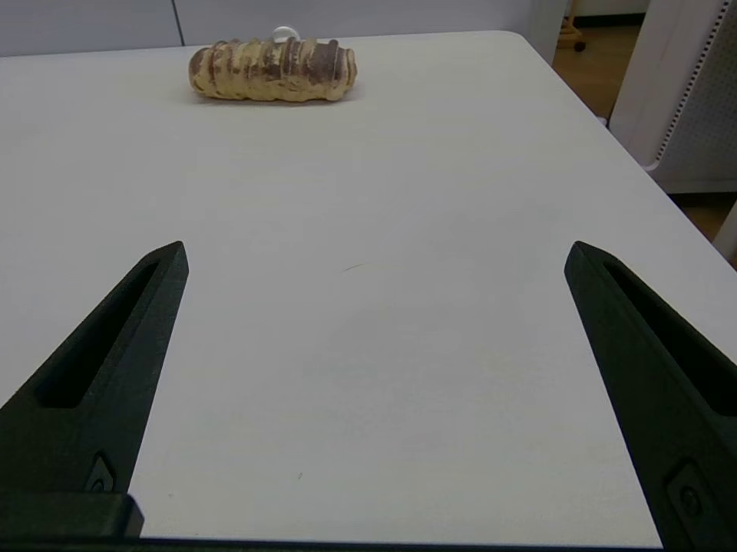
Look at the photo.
Now find how far pixel 348,333 is from the loaf @ 272,70.
=> 290 mm
Quick check: how far is pixel 99,251 from pixel 595,234?
=> 311 mm
Can you tell how far pixel 613,175 is from the camera?
=> 364 mm
Please estimate how far pixel 325,529 lies from pixel 364,193.
=> 227 mm
Please determine how far apart pixel 494,453 and pixel 613,175 are.
=> 245 mm
Tell me which of the loaf @ 272,70 and pixel 348,333 sits nearer to the lens.
=> pixel 348,333
